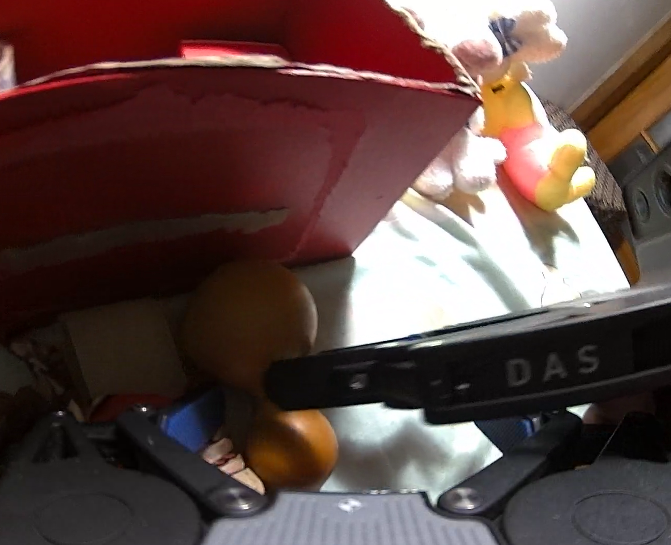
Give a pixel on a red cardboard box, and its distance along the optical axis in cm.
(161, 166), 10.3 centimetres
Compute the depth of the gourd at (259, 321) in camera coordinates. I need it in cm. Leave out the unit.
13.9
